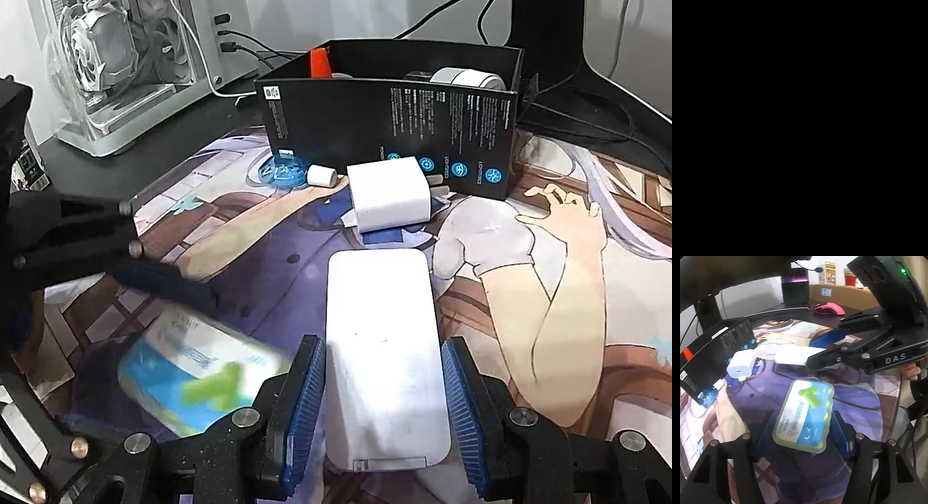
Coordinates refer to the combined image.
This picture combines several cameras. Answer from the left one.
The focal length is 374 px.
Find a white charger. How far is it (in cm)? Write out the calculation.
Pixel: (387, 193)
Opposite edges: (352, 200), (429, 187)
Apparent size = sqrt((429 - 352)^2 + (200 - 187)^2) = 78 px
True size: about 4.2 cm
Distance from the camera = focal length * true size / apparent size = 374 * 4.2 / 78 = 20.1 cm
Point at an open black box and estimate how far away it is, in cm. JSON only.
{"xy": [390, 120], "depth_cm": 21.7}
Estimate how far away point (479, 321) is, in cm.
16.6
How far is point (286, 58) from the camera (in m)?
0.560
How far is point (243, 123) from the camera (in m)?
0.359
